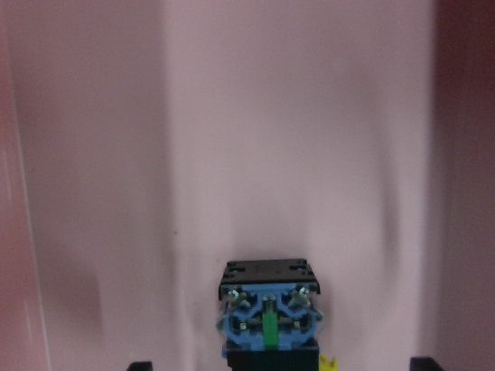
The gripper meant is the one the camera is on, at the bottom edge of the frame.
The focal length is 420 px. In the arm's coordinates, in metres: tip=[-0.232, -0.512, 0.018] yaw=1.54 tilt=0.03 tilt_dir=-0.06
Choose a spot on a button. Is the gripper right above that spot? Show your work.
Button: at (269, 334)
Going straight down, the gripper lands at: (278, 368)
Error right in the image ≈ -0.004 m
Error up in the image ≈ 0.020 m
Image right, in the arm's axes = (cos(yaw), sin(yaw)) = (cos(1.54), sin(1.54)) = (0.031, 1.000)
Image up, in the arm's axes = (-sin(yaw), cos(yaw)) = (-1.000, 0.031)
Move = error right × image right + error up × image up = -0.004 × (0.031, 1.000) + 0.020 × (-1.000, 0.031) = (-0.020, -0.003) m
New position = tip + move = (-0.232, -0.512) + (-0.020, -0.003) = (-0.252, -0.515) m
Distance to move = √((-0.020)² + (-0.003)²) = 0.02022 m
Lined up (within 0.02 m)? 0.02022 ≥ 0.02, so no
